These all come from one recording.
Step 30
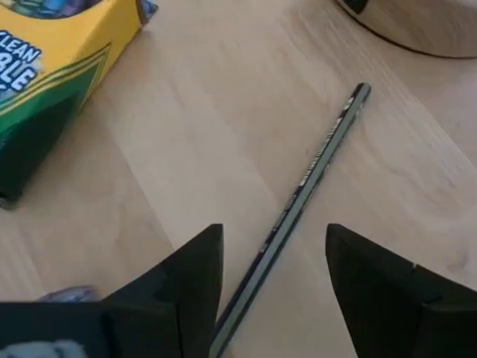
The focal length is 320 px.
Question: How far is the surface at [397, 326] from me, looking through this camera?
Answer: The surface at [397, 326] sits about 6.5 cm away.

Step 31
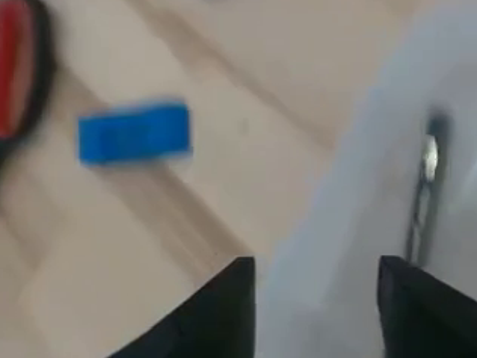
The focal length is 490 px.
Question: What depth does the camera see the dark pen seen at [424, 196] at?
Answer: About 14.9 cm from the camera.

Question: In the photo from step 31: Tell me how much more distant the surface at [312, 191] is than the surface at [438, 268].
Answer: It's 2.3 cm farther away.

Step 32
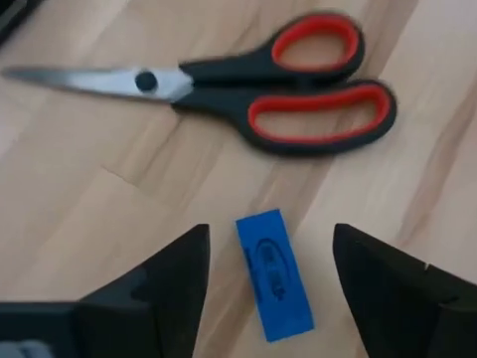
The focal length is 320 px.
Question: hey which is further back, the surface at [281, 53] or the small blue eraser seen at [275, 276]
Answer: The surface at [281, 53] sits farther back.

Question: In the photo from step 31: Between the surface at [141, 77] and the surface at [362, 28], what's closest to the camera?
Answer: The surface at [362, 28], I think.

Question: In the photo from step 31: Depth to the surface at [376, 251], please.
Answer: Somewhere near 15.5 cm.

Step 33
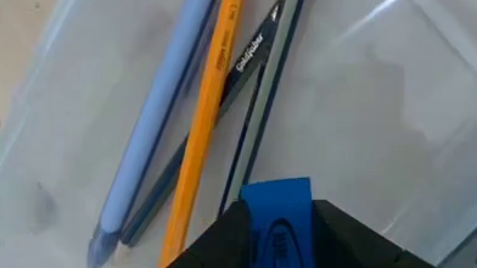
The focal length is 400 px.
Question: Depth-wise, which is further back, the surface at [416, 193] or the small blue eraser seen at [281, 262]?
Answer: I'd go with the surface at [416, 193].

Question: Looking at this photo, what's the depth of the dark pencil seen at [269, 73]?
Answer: It's 13.6 cm away.

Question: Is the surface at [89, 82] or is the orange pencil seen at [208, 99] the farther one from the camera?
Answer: The surface at [89, 82].

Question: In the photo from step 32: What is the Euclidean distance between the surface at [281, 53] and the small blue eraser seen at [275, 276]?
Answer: Approximately 10.5 cm.

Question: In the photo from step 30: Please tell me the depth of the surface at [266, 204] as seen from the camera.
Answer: That's 13.6 cm.

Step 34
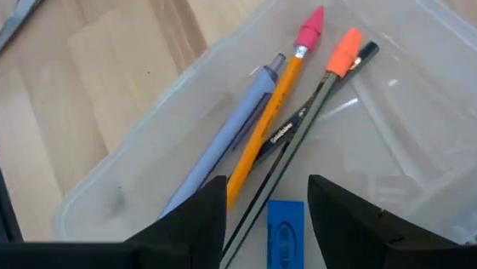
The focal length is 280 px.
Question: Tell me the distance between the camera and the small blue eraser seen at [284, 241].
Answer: It's roughly 14.3 cm from the lens.

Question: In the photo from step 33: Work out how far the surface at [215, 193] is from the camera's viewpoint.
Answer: I'd say 15.2 cm.

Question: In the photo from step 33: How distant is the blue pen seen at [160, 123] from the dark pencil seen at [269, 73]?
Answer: Just about 4.5 cm.

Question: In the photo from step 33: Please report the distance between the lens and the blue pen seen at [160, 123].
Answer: Depth: 14.9 cm.

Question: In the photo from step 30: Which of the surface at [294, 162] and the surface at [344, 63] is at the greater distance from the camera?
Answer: The farther one is the surface at [344, 63].

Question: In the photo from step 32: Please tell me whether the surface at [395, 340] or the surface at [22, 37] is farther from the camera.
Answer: The surface at [22, 37] is farther.

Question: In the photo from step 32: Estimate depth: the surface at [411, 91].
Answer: The depth is 15.4 cm.

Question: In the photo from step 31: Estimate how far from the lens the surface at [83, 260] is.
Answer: Looks like 20.7 cm.

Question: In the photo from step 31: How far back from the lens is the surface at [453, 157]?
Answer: It's about 14.7 cm away.

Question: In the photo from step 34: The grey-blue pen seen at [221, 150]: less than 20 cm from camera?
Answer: Yes.

